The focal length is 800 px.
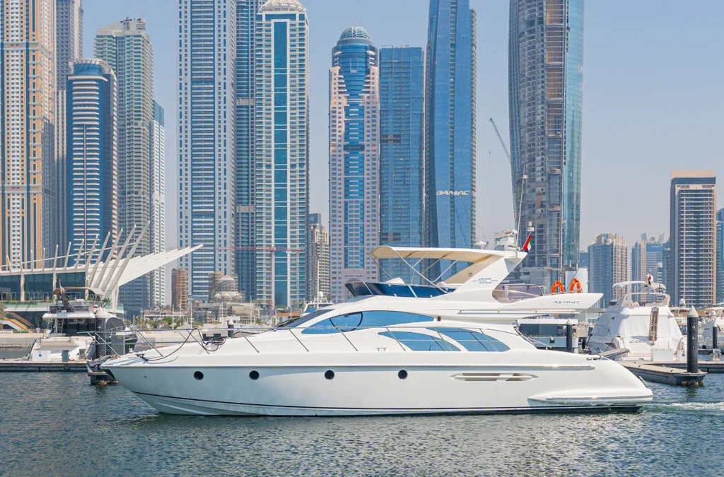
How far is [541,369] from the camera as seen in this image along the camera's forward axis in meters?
20.8

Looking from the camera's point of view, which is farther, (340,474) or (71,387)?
(71,387)

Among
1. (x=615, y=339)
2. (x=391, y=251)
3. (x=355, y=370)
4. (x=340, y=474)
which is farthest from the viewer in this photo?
(x=615, y=339)

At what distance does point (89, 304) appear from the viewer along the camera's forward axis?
45.0 metres

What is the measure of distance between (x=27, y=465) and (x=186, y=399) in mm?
4246

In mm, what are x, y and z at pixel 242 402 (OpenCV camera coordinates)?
(-3000, 4131, 20266)

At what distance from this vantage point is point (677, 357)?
38156mm

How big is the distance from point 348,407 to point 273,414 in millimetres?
1914

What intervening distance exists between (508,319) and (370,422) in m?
4.95

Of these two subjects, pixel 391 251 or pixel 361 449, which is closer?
pixel 361 449

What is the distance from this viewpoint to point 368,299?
22.2 m

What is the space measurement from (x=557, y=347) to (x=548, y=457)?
35.7 m

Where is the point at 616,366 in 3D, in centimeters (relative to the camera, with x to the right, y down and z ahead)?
(678, 340, 2141)

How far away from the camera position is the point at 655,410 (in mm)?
22812

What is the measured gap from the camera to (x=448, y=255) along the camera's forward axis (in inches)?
953

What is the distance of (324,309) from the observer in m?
21.9

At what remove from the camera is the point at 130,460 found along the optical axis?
57.4 ft

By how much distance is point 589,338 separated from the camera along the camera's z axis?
4228cm

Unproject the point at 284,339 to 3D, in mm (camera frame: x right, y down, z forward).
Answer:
(-1999, 2611, 20781)

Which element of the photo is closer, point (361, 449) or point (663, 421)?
point (361, 449)

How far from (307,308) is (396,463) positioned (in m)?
43.5

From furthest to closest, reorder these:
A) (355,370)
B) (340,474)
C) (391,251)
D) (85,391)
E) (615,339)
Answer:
(615,339) → (85,391) → (391,251) → (355,370) → (340,474)

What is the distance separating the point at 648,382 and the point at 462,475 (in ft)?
56.6
